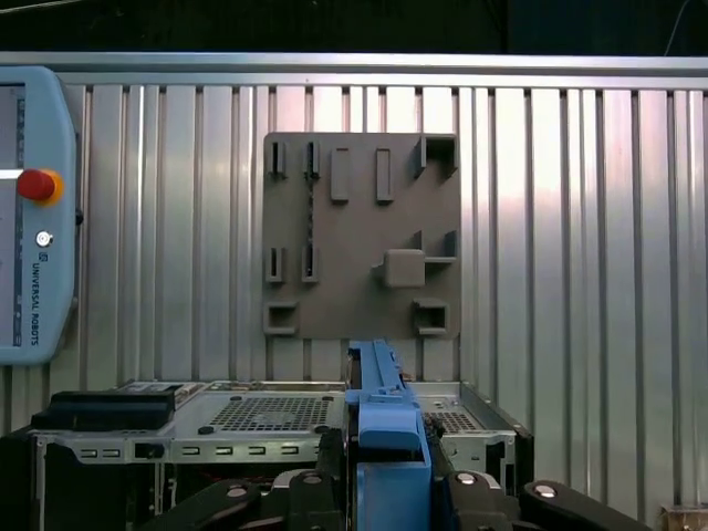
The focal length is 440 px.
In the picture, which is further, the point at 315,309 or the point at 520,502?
the point at 315,309

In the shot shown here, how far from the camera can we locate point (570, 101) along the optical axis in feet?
1.558

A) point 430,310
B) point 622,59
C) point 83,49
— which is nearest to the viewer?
point 430,310

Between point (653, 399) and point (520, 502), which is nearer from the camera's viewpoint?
point (520, 502)

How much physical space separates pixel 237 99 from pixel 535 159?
0.330 metres

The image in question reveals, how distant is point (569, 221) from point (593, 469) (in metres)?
0.267

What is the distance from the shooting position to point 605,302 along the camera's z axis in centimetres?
47.0

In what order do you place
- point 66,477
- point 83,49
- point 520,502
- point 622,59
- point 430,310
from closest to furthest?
1. point 520,502
2. point 66,477
3. point 430,310
4. point 622,59
5. point 83,49

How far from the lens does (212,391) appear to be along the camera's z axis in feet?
1.335

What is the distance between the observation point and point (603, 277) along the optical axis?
471 millimetres

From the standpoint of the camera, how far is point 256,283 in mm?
463

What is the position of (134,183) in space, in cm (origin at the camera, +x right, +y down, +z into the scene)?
(-23.2, -9.4, 46.4)

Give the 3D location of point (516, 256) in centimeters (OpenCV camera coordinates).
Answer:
(17.5, -1.7, 47.0)

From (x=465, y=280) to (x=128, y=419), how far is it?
33.6 cm

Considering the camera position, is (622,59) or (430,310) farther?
(622,59)

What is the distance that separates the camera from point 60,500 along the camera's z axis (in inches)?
12.30

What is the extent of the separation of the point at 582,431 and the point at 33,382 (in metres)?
0.586

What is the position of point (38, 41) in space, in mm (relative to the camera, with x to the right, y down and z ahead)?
(-896, -656, 1236)

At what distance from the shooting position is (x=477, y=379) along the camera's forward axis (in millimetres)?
466

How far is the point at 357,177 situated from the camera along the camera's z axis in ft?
1.502

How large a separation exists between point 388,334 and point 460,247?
121mm

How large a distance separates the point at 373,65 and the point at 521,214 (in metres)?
0.226

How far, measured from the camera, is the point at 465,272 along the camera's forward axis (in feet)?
1.538
